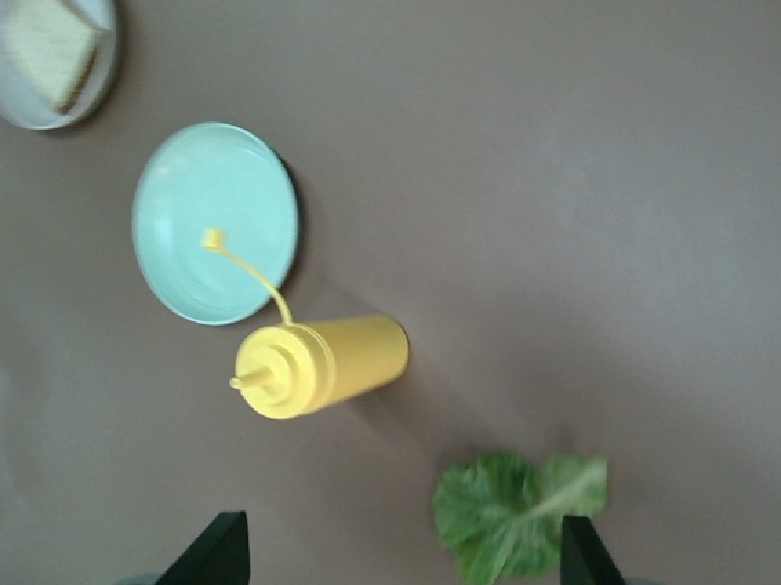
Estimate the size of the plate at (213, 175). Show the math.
True span ≈ 19.9 cm
Edges: (215, 123), (215, 324)
Span in the image = 324 − 123 = 201 px
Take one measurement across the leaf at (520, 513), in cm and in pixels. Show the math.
True span ≈ 10.7 cm
Edges: (520, 457), (520, 576)
Span in the image = 576 − 457 = 119 px
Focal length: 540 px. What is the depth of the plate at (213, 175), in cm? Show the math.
Distance = focal length × true span / span in the image = 540 × 19.9 / 201 = 53.5 cm
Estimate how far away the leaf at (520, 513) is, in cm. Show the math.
Distance = focal length × true span / span in the image = 540 × 10.7 / 119 = 48.6 cm
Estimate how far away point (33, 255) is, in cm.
65.1
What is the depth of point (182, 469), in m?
0.594
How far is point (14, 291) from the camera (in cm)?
66.5
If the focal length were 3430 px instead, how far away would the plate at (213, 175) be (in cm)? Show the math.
Distance = focal length × true span / span in the image = 3430 × 19.9 / 201 = 339.6 cm
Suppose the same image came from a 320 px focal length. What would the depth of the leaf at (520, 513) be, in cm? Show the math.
Distance = focal length × true span / span in the image = 320 × 10.7 / 119 = 28.8 cm
